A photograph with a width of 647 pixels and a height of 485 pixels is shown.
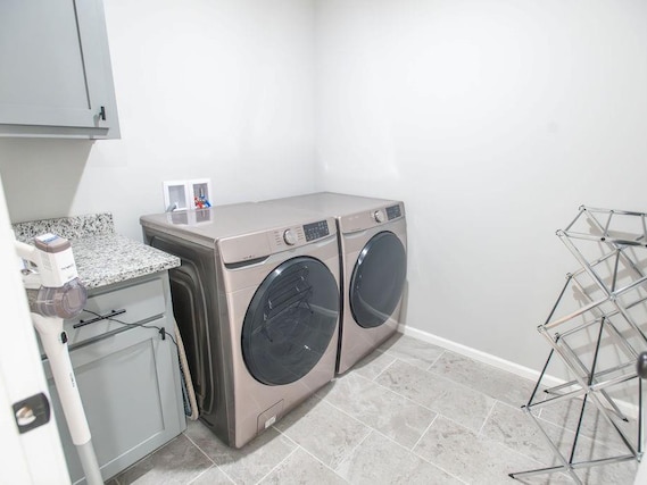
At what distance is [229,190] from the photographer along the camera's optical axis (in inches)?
83.3

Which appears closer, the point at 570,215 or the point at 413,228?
the point at 570,215

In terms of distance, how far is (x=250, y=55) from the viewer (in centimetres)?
208

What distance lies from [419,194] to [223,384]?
4.96 feet

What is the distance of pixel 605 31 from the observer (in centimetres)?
145

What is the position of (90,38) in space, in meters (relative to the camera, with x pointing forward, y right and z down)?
(1.20, -0.80, -0.70)

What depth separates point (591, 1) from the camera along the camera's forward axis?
1457 millimetres

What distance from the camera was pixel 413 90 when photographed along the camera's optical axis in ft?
6.67

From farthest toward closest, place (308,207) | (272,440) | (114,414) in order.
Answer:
(308,207) > (272,440) > (114,414)

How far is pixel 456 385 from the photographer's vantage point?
74.8 inches

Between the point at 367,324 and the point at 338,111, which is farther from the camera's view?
the point at 338,111

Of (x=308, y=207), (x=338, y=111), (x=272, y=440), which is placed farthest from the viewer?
(x=338, y=111)

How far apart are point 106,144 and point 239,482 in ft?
5.09

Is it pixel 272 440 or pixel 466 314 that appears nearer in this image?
pixel 272 440

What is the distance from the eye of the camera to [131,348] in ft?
4.13

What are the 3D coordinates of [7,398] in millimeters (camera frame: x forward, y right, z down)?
(449, -406, 200)

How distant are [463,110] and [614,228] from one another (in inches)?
36.3

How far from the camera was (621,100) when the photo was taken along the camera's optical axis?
1.46 m

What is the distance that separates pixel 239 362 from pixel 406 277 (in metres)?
1.34

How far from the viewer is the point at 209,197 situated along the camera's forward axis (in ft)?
6.59

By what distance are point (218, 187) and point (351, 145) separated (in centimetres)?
95

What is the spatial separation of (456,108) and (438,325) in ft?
4.36

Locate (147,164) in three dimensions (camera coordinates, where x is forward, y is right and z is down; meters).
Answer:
(1.74, -0.88, -0.39)
